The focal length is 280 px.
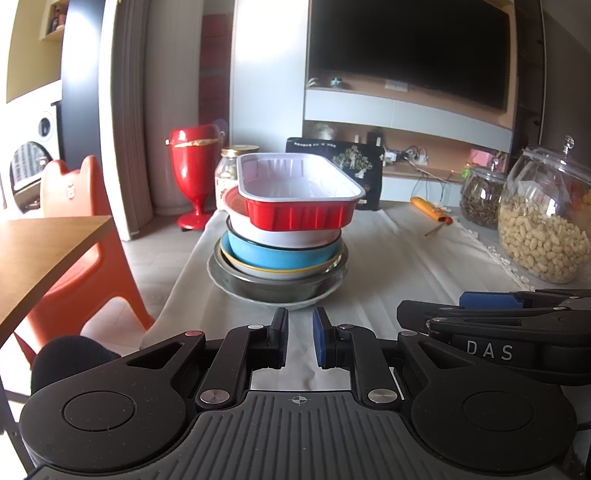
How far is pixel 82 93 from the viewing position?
1035mm

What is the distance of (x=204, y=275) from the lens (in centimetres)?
40.8

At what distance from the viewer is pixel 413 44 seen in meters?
1.520

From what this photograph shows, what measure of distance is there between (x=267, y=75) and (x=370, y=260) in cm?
148.7

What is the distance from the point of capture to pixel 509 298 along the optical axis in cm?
14.5

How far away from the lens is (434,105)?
1.753m

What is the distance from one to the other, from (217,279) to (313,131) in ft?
5.517

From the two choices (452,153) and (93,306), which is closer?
(93,306)

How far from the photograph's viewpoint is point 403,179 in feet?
6.175

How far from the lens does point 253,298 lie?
307 millimetres

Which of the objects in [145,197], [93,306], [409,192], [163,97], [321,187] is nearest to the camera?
[321,187]

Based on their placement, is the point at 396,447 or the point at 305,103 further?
the point at 305,103

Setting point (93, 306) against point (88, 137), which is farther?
point (88, 137)

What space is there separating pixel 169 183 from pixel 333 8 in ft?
5.109

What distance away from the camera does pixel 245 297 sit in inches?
12.04

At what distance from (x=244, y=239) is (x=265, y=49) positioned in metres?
1.612

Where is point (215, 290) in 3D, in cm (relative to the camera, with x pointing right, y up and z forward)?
(-10.9, -6.9, 37.6)

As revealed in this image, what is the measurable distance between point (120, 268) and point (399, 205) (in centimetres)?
79.3

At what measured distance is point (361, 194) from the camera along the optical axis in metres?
0.256

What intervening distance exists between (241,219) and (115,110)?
1291 millimetres

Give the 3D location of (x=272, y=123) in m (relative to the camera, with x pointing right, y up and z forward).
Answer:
(-0.140, 0.719, 1.650)

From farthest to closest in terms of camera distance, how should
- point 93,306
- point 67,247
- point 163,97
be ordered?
1. point 163,97
2. point 93,306
3. point 67,247

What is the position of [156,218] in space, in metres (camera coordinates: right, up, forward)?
(-0.863, 0.135, 1.619)
